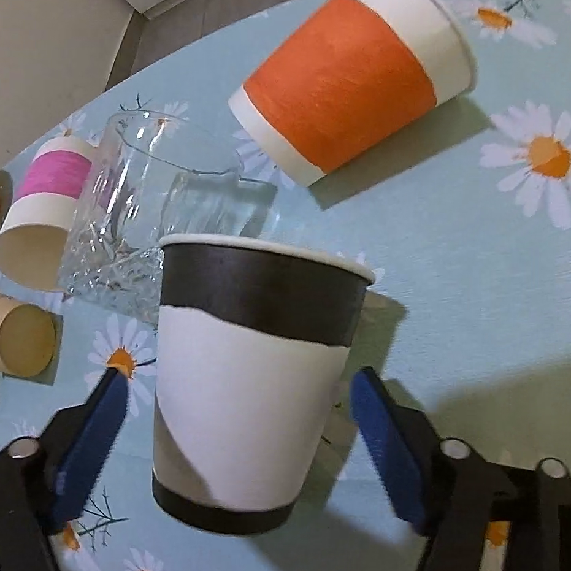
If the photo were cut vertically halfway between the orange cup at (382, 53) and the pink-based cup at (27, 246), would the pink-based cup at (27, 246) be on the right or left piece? left
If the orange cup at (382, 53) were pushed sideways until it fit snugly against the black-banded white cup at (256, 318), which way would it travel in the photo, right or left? left
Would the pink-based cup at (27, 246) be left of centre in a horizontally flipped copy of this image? no
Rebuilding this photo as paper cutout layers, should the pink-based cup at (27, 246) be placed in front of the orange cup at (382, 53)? no
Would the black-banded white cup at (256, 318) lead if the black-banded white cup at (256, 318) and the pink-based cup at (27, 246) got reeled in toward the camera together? yes
